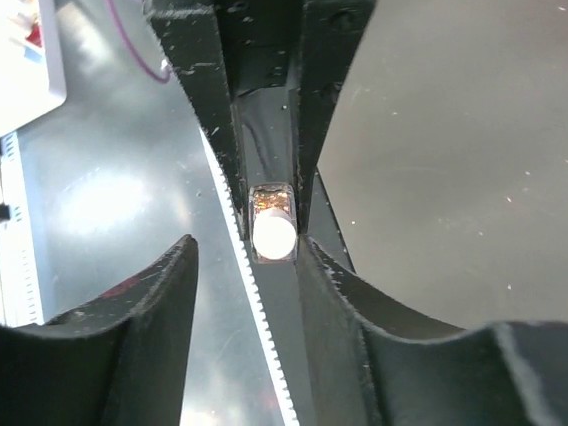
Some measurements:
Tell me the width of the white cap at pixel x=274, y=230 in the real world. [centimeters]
1.7 cm

